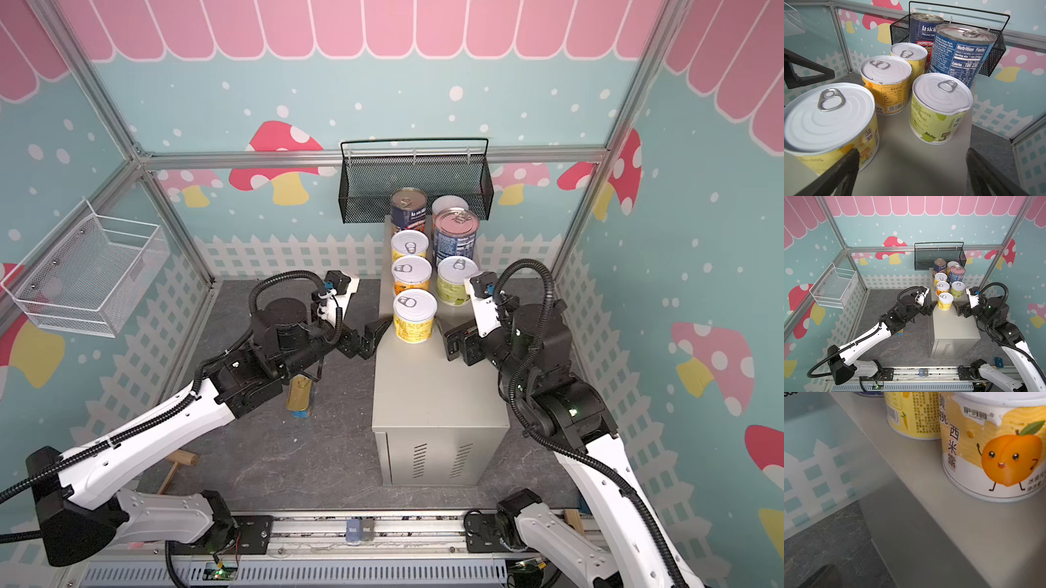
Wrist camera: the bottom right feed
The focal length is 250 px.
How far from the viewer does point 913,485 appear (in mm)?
160

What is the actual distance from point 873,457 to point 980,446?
109mm

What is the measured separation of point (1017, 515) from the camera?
0.443 ft

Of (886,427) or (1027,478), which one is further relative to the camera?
(886,427)

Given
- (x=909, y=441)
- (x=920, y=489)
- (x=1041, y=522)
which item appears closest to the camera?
(x=1041, y=522)

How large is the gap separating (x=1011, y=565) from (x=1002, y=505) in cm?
3.4

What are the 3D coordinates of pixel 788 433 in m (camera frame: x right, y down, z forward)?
(-0.237, -0.107, 0.520)

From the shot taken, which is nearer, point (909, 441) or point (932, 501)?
point (932, 501)

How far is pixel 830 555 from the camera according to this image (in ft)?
1.838

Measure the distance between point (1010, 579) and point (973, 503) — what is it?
44 millimetres

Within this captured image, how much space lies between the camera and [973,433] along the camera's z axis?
0.400ft

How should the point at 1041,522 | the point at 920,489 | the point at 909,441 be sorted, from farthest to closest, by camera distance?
1. the point at 909,441
2. the point at 920,489
3. the point at 1041,522

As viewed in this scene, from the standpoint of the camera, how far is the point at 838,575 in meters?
0.113

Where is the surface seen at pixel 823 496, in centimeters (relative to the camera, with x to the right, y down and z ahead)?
(-20.6, 0.7, 64.1)

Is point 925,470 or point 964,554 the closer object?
point 964,554

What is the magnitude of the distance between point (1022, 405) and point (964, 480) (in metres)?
0.057

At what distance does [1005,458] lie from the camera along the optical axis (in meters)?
0.120

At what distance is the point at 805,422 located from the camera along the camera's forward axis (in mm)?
523

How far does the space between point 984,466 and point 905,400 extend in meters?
0.077

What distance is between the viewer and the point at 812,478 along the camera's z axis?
602 millimetres

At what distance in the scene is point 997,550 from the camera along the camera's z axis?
12.5 cm

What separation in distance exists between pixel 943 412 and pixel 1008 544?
0.241ft

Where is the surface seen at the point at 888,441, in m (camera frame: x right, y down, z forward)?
(-0.019, -0.035, 0.193)
